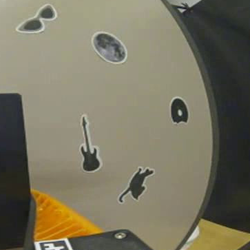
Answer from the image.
### Could you estimate how far the point at (128, 111) is from the camera?
approximately 22.0 centimeters

### Using depth, how far is the point at (128, 111) from the point at (28, 45)?
approximately 12.4 centimeters

### what is distance of the point at (82, 108) to the camera
approximately 18.7 centimeters

### The point at (119, 226): how much farther than the point at (28, 45)?
approximately 5.5 centimeters

### Which sits further from the lens, the point at (145, 166) or the point at (77, 36)?
the point at (145, 166)

### Can you estimate how far the point at (123, 204) is from the point at (77, 36)?
approximately 20.3 centimeters

### How long would a straight line from the point at (82, 108) to the point at (145, 166) be?
approximately 10.6 centimeters

